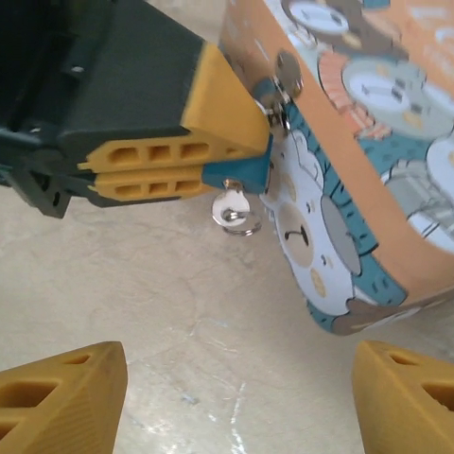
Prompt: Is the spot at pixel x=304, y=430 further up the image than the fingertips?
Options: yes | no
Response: no

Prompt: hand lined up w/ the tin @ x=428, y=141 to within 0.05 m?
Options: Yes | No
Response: No

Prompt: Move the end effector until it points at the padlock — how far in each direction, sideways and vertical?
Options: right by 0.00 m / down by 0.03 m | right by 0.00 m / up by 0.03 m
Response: right by 0.00 m / up by 0.03 m

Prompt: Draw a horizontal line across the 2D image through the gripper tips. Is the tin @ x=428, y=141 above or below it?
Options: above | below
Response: above

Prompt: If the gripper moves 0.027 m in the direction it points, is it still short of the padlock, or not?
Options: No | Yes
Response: Yes

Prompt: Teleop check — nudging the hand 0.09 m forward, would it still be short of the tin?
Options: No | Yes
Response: No

